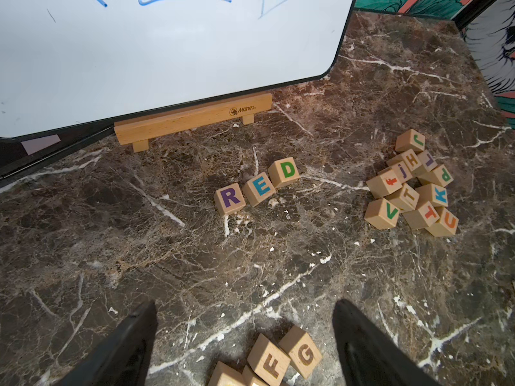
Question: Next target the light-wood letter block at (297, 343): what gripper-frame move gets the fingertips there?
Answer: Shift 6.0 cm right, 15.8 cm down and 7.4 cm forward.

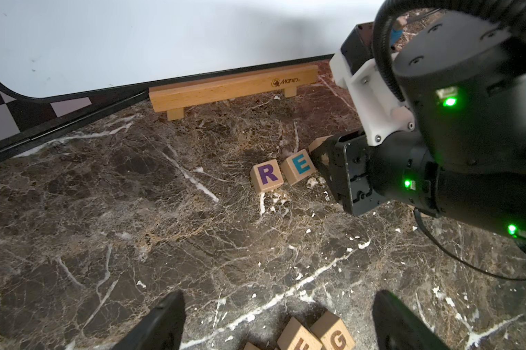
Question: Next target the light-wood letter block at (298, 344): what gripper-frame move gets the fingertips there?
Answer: Shift 2.3 cm right, 16.0 cm down and 6.9 cm forward.

